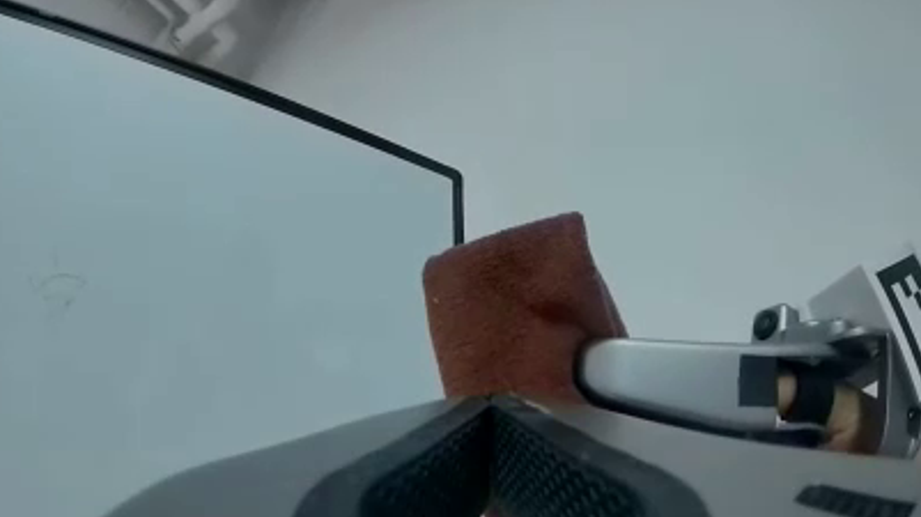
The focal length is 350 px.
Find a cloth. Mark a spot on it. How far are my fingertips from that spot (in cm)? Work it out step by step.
Where the fingertips would meet: at (504, 385), depth: about 11.0 cm
Cloth: at (515, 309), depth: about 13.0 cm
Ahead = object depth - fingertip depth = 13.0 - 11.0 = 2.0 cm
Right of the fingertips: about 0.5 cm
Down from the fingertips: about -2.1 cm
Total distance = sqrt(ahead^2 + right^2 + down^2) = sqrt(2.0^2 + 0.5^2 + (-2.1)^2) = 2.9 cm
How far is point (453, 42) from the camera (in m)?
1.056
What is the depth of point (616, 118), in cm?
74.7
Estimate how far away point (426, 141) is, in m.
0.937
